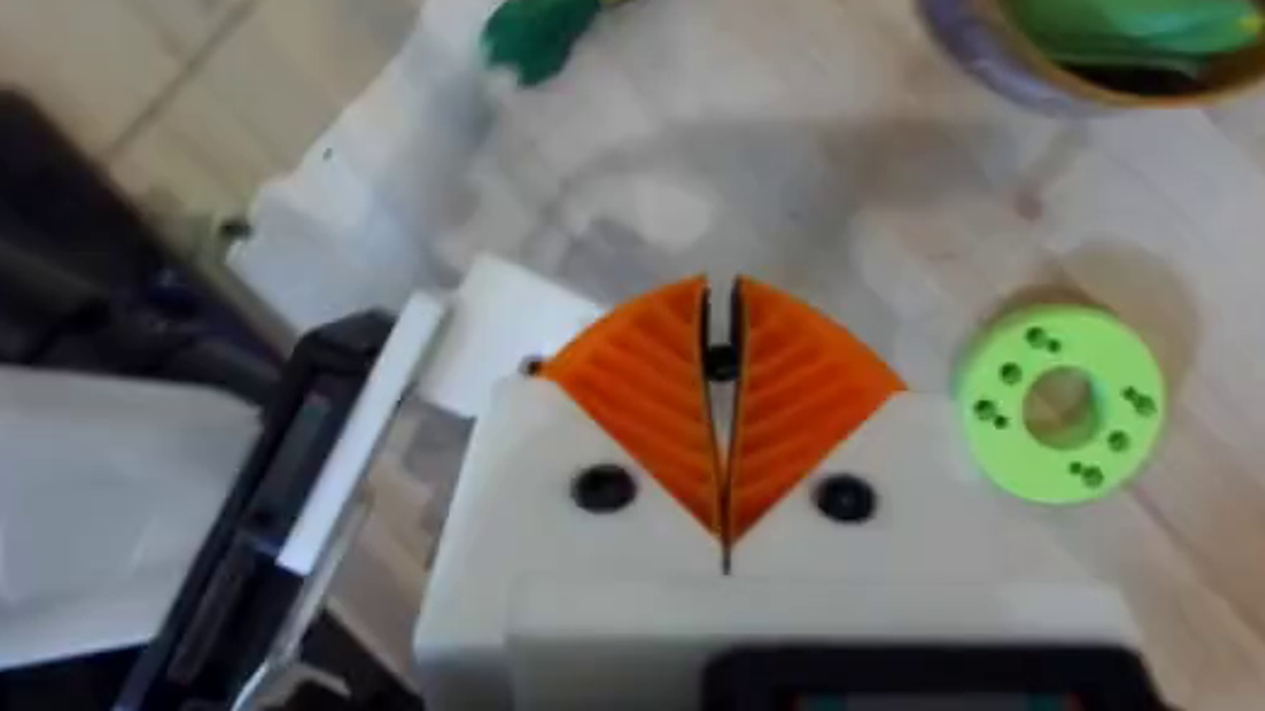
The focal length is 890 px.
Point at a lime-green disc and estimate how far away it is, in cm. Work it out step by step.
Location: (1057, 401)
Endpoints: (1061, 306), (1061, 503)
Size in the image = 503 - 306 = 197 px
True size ≈ 8.8 cm
Depth = focal length · true size / size in the image = 890 · 8.8 / 197 = 39.8 cm
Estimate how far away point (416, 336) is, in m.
0.211
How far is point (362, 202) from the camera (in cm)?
39.8
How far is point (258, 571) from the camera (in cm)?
21.9
